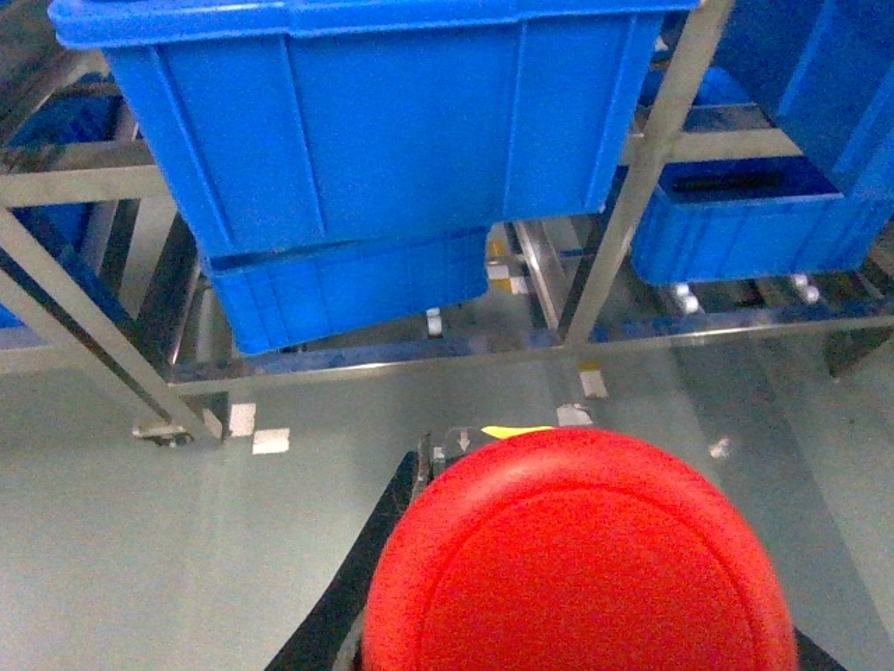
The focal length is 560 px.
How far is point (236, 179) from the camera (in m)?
0.369
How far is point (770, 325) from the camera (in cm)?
93.8
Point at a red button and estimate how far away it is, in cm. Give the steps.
Pixel: (580, 561)
Opposite edges: (384, 548), (763, 548)
Span in pixels = 763 - 384 = 379 px
Physical span: about 4.2 cm
Depth = focal length * physical span / span in pixels = 560 * 4.2 / 379 = 6.2 cm
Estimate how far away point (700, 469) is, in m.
1.086
